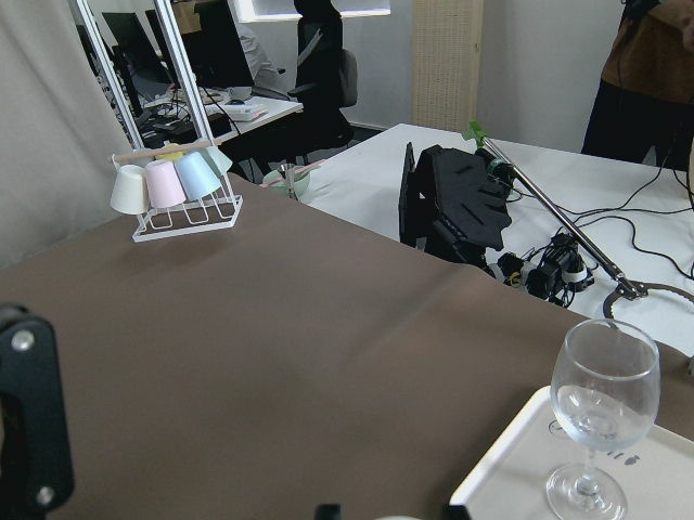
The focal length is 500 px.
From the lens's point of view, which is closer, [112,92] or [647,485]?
[647,485]

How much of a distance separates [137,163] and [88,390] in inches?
20.72

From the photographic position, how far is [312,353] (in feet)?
2.33

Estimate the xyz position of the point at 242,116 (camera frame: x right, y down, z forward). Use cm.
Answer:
(-45.0, -60.4, 212.9)

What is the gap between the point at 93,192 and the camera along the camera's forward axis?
1.75 metres

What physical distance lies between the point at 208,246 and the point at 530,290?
626 millimetres

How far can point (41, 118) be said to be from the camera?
1.59m

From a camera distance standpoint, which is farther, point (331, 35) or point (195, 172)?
point (331, 35)

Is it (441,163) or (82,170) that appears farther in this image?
(82,170)

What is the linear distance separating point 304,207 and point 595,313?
24.04 inches

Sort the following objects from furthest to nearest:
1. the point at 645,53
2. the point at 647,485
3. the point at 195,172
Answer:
1. the point at 645,53
2. the point at 195,172
3. the point at 647,485

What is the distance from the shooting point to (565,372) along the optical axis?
37.7cm

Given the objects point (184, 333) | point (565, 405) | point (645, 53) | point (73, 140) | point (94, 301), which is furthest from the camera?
point (73, 140)

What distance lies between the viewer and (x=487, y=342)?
668 millimetres

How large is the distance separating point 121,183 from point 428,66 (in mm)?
2103

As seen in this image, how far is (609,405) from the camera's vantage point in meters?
0.36

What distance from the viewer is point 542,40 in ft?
8.11

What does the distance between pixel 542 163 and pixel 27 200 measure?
159.7cm

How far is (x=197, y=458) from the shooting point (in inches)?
23.32

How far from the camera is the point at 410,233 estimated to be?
935mm

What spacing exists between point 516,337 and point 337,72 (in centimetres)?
240.2

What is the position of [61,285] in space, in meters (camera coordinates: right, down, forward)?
(-0.574, 0.054, 1.002)

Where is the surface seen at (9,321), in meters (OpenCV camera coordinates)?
(-0.109, 0.020, 0.160)
